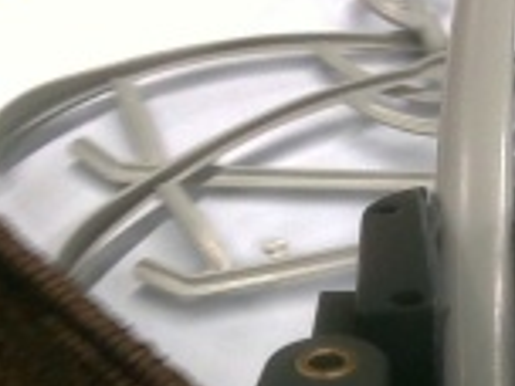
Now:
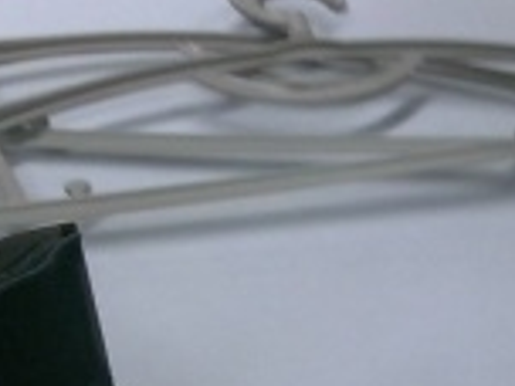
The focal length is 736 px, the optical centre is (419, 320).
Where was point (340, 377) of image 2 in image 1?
out of view
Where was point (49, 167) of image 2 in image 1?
[229, 208]
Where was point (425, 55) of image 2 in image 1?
out of view
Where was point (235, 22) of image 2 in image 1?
[354, 2]
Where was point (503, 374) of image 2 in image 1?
out of view
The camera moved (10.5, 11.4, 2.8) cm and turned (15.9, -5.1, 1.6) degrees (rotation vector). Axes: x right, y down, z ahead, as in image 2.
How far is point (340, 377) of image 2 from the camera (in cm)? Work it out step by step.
In image 1: out of view, so can't triangulate
Estimated depth ~ 26.6 cm
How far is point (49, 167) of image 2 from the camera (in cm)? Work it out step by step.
In image 1: (229, 208)
Lens distortion: small
Without the rotation = (229, 208) rotated by (-15.9, 5.1, -1.6) degrees = (298, 418)
Shift in y = 418 - 167 = 251 px
Pixels from centre = 418 - 320 = 98 px
Depth = (focal length * move down - pixels from centre * move ahead) / shift = (736 * 11.4 - 98 * 2.8) / 251 = (8390.4 - 274.4) / 251 = 8116 / 251 = 32.3 cm
